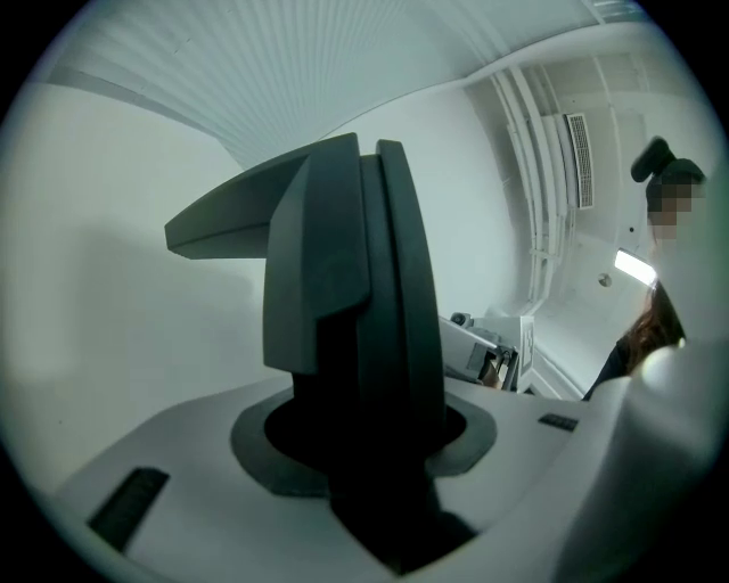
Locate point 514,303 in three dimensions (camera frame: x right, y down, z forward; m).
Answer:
(2.617, 0.237, 2.461)

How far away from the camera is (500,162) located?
1.285 m

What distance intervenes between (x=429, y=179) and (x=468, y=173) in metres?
0.470

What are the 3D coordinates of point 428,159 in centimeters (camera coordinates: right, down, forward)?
(50.8, -104.1, 113.5)

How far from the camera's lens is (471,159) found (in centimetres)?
121.4

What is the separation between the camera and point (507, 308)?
2.524 metres

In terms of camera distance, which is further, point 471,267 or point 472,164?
point 471,267

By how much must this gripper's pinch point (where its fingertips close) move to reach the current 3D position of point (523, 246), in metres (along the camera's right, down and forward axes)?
(2.312, -0.693, 1.847)

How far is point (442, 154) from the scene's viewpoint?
44.65 inches

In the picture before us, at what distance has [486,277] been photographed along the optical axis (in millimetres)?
2020

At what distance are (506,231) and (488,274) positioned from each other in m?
0.609

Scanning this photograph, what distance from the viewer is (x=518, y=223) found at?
1.736 m

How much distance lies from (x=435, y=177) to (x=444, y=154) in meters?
0.224

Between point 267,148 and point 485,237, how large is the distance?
6.991 feet

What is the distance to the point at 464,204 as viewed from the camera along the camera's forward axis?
4.655ft

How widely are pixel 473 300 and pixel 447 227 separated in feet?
4.037

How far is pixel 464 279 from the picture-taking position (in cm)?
189.2

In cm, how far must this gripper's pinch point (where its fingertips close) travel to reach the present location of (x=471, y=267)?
214.4

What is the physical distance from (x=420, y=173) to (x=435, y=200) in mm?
272

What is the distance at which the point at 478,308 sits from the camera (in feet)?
7.539

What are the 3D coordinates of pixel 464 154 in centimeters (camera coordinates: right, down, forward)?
(88.6, -121.9, 117.5)
